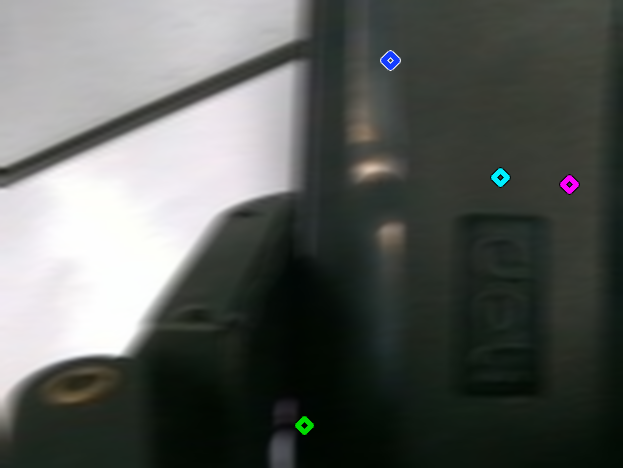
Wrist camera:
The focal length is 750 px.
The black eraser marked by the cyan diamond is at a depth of 7.6 cm.
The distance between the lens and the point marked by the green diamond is 7.8 cm.
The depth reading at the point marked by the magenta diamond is 7.5 cm.
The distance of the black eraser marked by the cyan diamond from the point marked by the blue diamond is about 1.7 cm.
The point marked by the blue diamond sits 7.9 cm from the camera.
